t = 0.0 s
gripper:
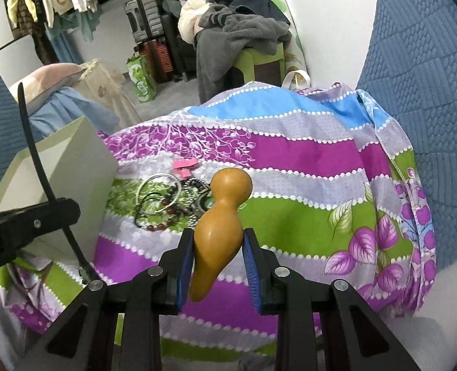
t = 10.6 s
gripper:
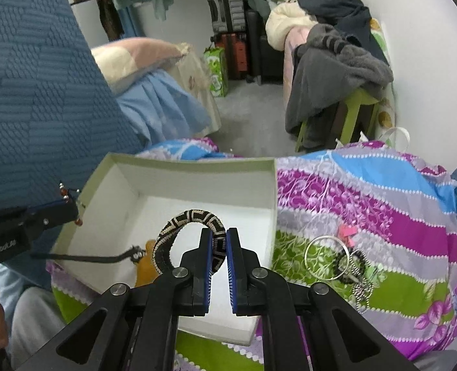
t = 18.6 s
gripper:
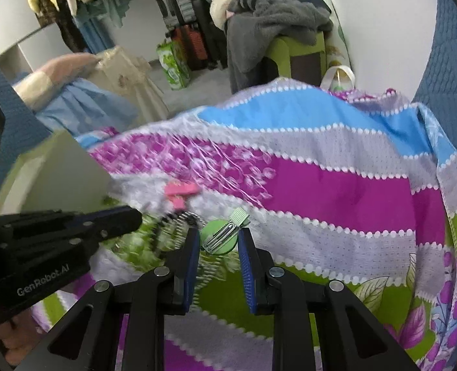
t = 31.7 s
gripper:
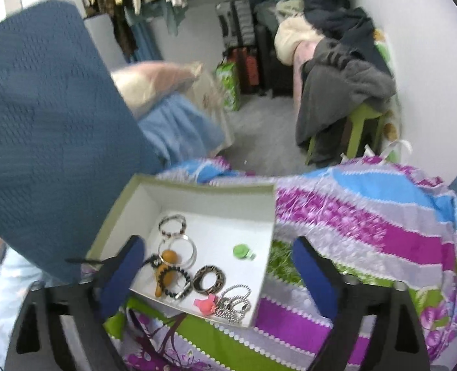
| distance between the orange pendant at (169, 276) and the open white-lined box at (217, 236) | 111 mm. |
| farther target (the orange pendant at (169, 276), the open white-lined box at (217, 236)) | The open white-lined box. |
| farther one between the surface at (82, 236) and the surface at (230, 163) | The surface at (230, 163). |
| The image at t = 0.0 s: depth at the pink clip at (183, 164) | 269 mm. |
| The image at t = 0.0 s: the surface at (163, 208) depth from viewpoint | 235 mm. |
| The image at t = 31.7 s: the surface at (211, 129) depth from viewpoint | 636 mm. |
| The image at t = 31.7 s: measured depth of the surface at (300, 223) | 321 mm. |
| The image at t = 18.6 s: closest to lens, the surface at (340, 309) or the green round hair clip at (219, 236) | The surface at (340, 309). |
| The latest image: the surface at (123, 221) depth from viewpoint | 301 mm. |
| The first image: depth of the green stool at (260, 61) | 582 mm. |
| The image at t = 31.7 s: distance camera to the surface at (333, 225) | 303 mm. |
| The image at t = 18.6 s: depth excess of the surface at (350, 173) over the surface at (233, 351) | 69 mm. |
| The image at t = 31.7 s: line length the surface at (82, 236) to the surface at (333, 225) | 435 mm. |
